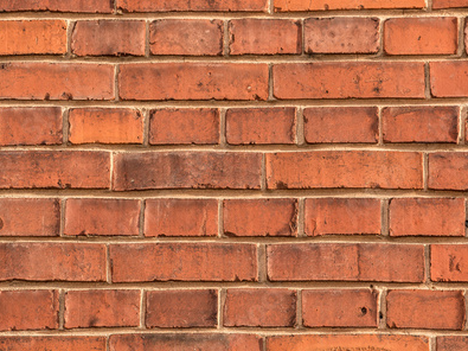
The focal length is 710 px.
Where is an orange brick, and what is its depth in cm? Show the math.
Pixel: (106, 126)
Edges: (70, 126), (142, 126)
Span in pixels = 142 − 70 = 72 px
Physical span ≈ 9.8 cm
Distance from the camera = focal length × physical span ÷ span in pixels = 710 × 9.8 ÷ 72 = 96.6 cm
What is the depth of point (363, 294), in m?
0.940
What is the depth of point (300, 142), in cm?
95.1
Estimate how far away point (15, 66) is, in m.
0.957
